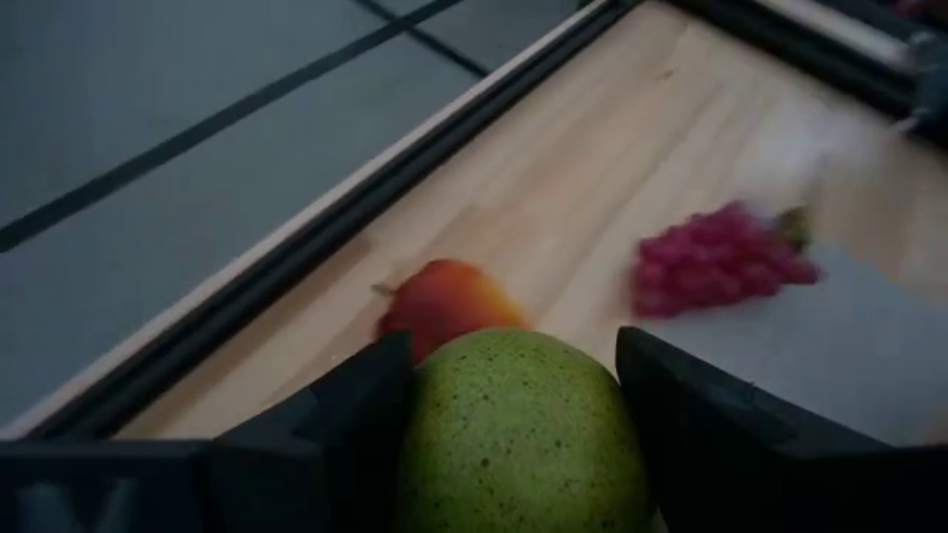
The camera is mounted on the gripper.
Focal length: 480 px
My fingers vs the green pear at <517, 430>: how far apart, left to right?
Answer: 3 millimetres to the left
